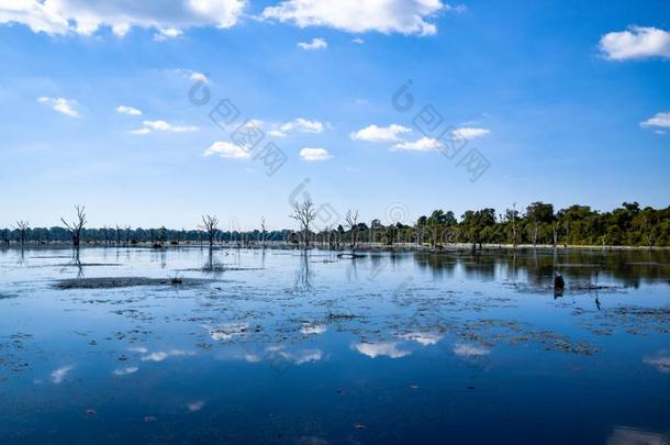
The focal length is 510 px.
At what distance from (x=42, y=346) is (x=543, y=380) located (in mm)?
11371

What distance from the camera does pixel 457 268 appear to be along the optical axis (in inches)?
1641

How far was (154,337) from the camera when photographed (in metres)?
13.5

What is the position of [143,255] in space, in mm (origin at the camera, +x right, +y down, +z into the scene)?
(-25429, 4372, 68312)

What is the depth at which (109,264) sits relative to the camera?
46094mm

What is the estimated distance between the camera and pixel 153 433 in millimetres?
7129

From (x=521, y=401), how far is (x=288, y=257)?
5778 centimetres

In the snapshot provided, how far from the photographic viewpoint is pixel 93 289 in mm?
24781

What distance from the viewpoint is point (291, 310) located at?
60.5ft

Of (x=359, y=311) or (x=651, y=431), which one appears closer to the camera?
(x=651, y=431)

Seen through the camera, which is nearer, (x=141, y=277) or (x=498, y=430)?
(x=498, y=430)

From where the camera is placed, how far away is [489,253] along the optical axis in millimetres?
77812

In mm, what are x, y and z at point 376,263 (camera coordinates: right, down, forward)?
(4065, 4011, 50812)

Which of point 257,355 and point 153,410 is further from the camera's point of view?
point 257,355

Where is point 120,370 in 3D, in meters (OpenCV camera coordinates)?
(-4.30, 2.97, 10.32)

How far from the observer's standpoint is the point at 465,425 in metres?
7.48

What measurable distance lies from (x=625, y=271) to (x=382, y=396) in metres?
34.4

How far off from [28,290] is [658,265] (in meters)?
46.6

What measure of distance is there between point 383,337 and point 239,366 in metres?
4.41

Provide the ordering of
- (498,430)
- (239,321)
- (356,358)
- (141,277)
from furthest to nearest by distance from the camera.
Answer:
(141,277) > (239,321) > (356,358) > (498,430)

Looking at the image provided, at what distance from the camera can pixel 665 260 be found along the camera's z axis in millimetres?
51594

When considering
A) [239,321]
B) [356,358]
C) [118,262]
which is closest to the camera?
[356,358]

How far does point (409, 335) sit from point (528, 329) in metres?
3.78
